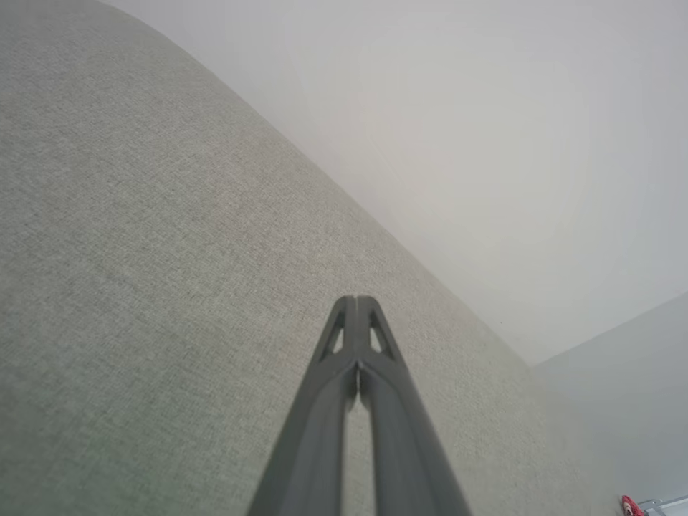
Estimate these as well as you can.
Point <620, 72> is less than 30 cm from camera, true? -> No.
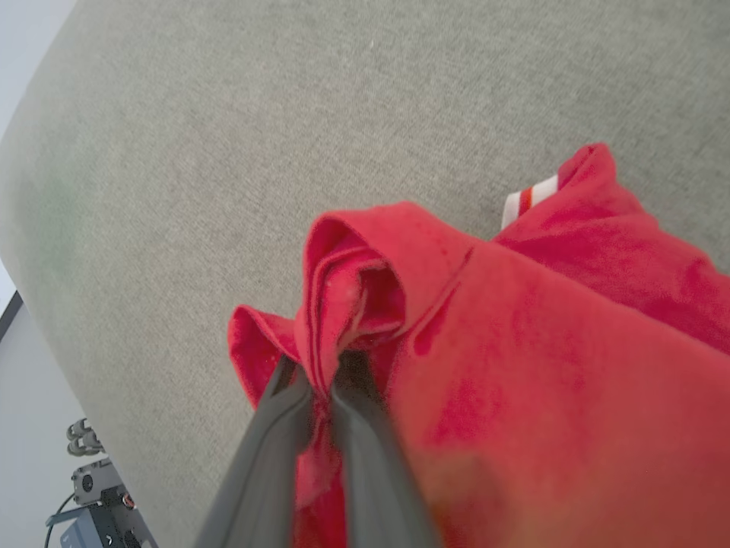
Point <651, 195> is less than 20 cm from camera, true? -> Yes.
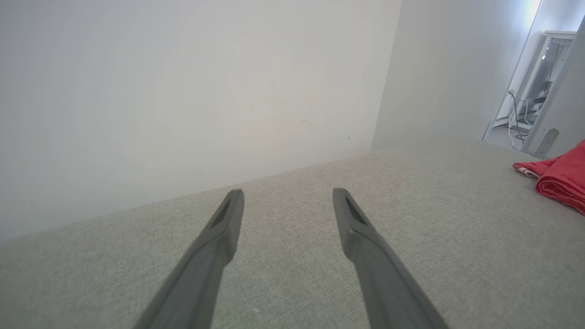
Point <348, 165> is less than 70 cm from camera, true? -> Yes.
